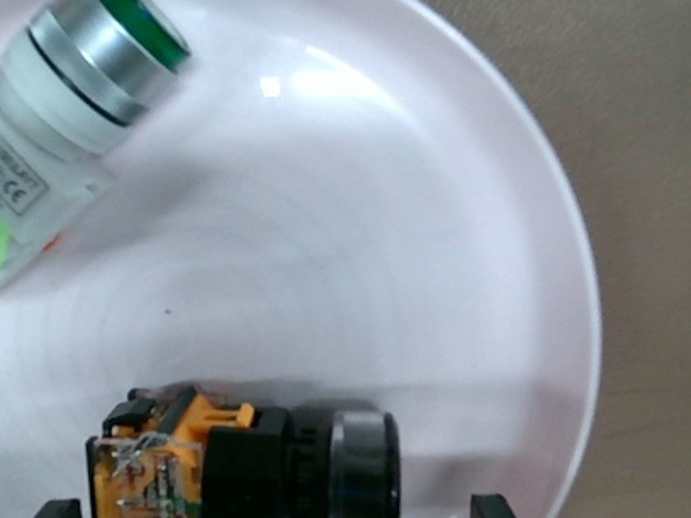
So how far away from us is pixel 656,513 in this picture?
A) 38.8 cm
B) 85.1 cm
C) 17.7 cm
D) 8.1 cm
C)
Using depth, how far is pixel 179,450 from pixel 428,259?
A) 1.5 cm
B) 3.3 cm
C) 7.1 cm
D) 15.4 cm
C)
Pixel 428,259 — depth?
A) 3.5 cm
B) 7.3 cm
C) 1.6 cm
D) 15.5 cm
D)
